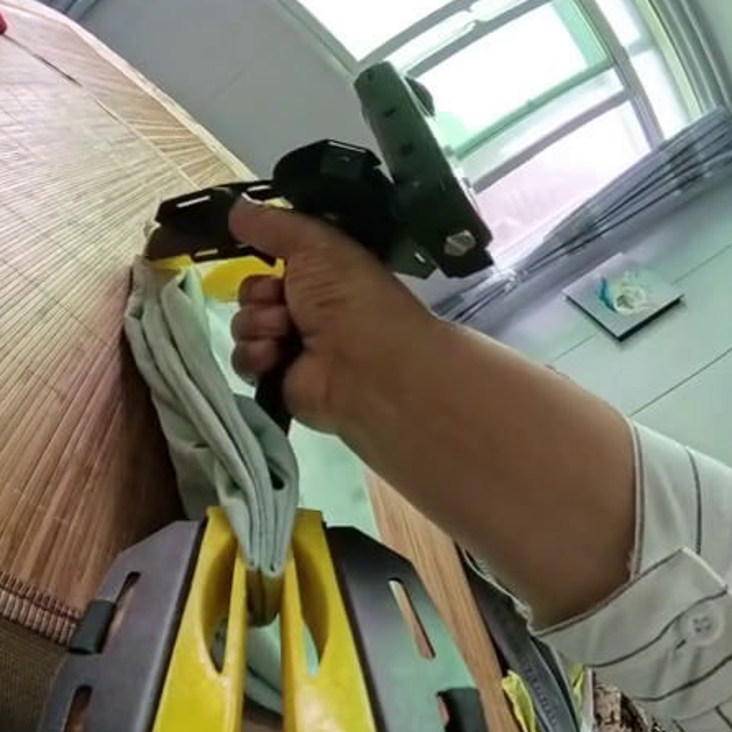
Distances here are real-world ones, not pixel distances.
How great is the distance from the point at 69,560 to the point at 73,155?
1.724ft

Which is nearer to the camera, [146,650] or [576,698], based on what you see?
[146,650]

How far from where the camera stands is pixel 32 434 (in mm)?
185

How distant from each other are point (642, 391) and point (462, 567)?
2.017 meters

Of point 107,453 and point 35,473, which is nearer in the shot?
point 35,473

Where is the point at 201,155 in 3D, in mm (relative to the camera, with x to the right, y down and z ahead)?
(-409, -602, 1202)

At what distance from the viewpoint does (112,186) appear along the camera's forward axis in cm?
51.5

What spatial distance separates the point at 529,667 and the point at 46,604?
2.626ft

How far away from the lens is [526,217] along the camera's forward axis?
3.097 metres

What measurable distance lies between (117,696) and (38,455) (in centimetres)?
17.3

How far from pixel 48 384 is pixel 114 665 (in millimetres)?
210

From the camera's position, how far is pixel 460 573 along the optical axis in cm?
75.1

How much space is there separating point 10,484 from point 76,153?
50.7 cm

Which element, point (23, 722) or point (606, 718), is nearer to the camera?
point (23, 722)

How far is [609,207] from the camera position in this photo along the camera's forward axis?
2.948 metres

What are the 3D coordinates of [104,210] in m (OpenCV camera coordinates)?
(-0.261, -0.182, 0.444)

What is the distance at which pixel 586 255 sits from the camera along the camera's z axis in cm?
308.8

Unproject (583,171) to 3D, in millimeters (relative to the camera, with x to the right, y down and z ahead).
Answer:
(1476, -1379, 2994)

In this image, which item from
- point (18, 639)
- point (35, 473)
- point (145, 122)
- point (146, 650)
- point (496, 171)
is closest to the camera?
point (146, 650)

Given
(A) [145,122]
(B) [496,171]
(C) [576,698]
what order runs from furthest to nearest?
(B) [496,171] > (A) [145,122] > (C) [576,698]

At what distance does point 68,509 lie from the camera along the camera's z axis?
0.577ft

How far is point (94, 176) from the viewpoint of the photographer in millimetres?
487

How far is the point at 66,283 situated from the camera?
0.296m
